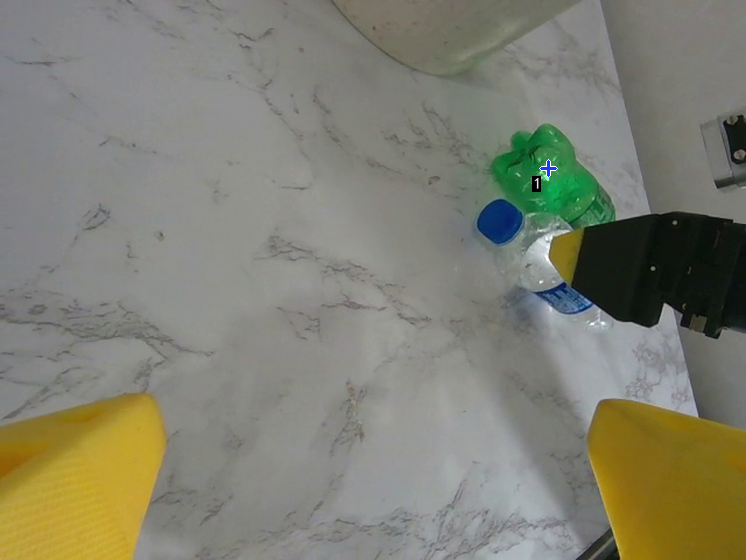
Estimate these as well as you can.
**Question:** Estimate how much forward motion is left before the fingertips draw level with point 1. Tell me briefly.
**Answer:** Something like 11 inches.

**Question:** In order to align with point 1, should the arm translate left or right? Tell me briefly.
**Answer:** Right, as far as I can tell.

